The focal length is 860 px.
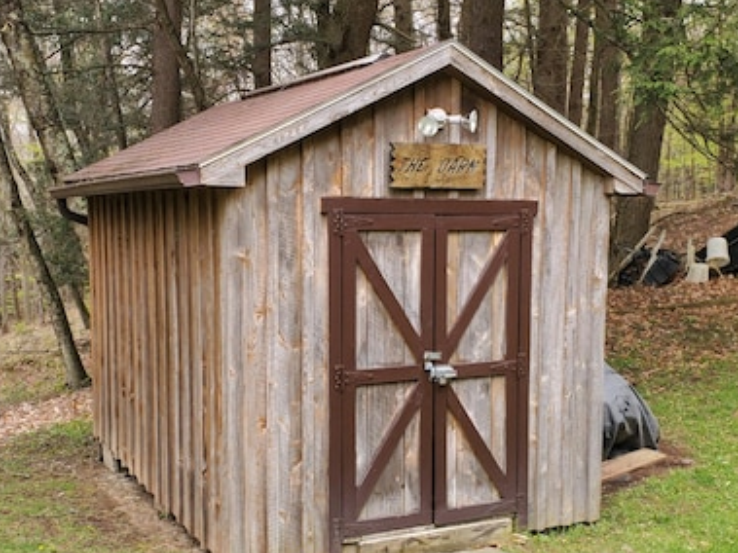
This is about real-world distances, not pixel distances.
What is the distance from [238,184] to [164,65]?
709 cm

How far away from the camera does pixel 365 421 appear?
5.76m

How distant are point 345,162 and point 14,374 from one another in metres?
13.1

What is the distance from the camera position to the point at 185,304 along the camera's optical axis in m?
5.95

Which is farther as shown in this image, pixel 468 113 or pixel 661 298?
pixel 661 298

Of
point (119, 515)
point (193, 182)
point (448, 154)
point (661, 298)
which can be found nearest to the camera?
point (193, 182)

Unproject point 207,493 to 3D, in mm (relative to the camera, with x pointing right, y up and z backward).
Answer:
(-1094, -1470, -5714)

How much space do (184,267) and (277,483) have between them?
5.37 feet

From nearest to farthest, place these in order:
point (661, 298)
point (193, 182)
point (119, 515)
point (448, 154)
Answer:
point (193, 182) < point (448, 154) < point (119, 515) < point (661, 298)

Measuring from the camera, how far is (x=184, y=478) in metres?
6.18

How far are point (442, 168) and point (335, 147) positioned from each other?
2.54ft

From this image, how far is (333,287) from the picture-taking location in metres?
5.59

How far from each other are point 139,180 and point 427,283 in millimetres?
2089

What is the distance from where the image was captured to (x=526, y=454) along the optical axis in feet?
20.9

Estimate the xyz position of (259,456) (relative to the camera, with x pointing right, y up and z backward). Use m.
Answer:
(-0.69, -1.15, -5.40)

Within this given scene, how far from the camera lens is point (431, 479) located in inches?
236

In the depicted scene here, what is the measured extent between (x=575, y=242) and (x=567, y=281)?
297 millimetres

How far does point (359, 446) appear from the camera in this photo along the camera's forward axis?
5.73m

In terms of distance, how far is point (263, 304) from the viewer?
5.38 metres

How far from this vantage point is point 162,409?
659cm

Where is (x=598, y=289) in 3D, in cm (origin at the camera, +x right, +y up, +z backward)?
(176, -10, -662)

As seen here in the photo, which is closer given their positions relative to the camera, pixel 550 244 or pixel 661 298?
pixel 550 244

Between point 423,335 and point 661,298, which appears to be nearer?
point 423,335
